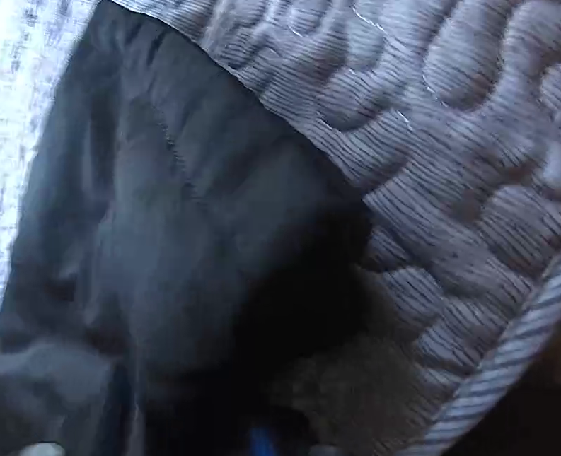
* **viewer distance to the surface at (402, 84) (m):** 0.129
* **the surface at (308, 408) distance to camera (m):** 0.149
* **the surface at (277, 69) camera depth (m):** 0.172
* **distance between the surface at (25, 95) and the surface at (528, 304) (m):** 0.471
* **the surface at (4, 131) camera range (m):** 0.484
